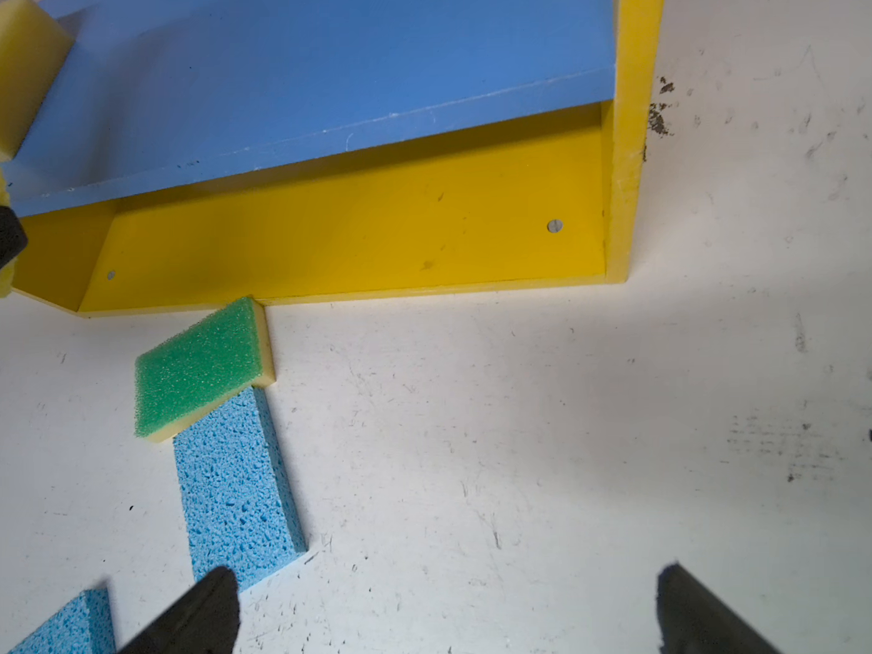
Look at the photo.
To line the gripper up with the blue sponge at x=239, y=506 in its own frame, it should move 137 mm to the left and 128 mm down.
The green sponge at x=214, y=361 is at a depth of 322 mm.
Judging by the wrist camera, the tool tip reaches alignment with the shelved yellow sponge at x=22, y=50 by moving up.
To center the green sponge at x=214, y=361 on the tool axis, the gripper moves 176 mm to the left and 67 mm down.
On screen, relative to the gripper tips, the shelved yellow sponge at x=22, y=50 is higher.
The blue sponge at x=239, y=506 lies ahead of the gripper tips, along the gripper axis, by 145 mm.
